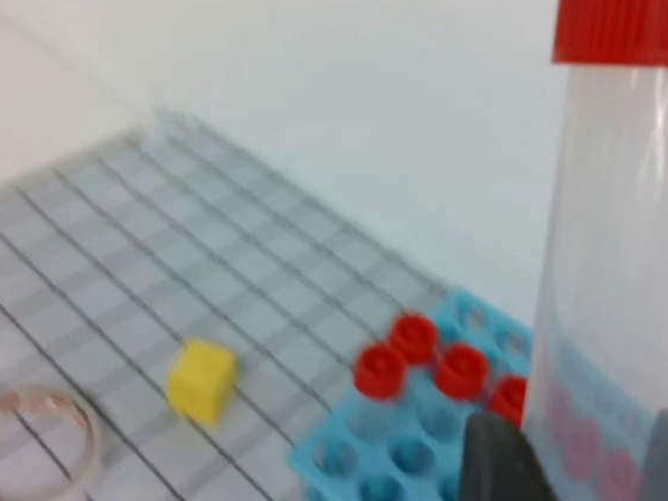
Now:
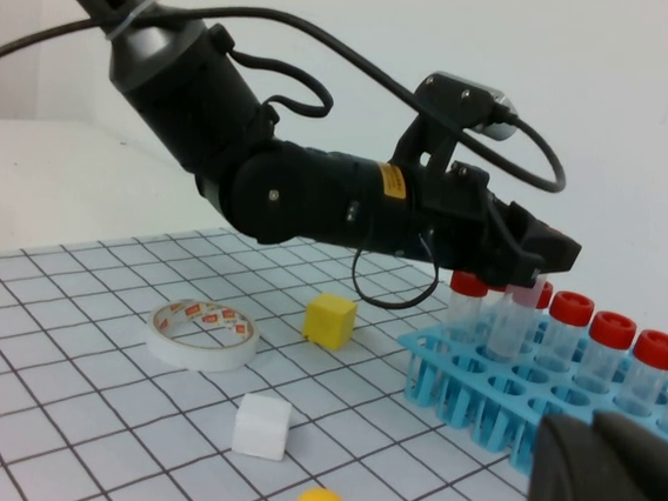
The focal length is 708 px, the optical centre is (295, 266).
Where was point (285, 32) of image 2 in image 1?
out of view
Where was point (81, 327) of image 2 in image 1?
out of view
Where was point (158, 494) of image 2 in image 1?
out of view
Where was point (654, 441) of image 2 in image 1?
on the gripper
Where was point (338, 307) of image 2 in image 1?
[207, 375]
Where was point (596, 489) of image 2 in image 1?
on the gripper
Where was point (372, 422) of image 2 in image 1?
out of view
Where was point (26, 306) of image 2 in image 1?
out of view
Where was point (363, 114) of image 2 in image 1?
[236, 9]
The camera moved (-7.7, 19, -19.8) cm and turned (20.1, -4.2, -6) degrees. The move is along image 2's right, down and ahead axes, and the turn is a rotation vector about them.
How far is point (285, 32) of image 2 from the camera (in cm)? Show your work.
In image 1: out of view, so can't triangulate
Depth ≈ 95.5 cm
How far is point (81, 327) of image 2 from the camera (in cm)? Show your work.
In image 1: out of view, so can't triangulate
Depth ≈ 57.6 cm
